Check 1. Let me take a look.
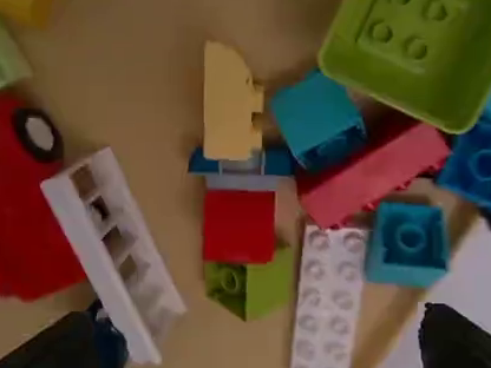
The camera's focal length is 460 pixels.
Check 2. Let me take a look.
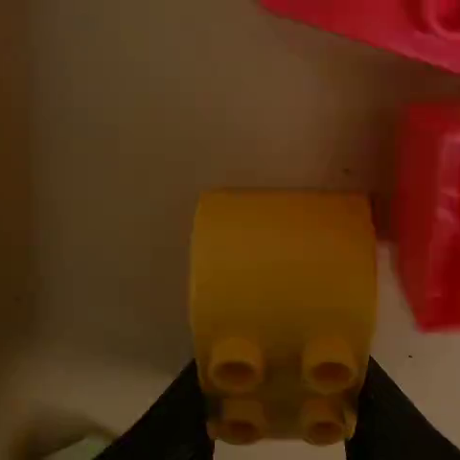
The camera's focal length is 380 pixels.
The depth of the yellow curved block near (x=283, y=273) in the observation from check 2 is 63 millimeters.
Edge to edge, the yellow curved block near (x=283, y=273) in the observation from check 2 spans 32 millimeters.
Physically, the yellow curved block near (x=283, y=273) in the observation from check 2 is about 51 millimeters in length.
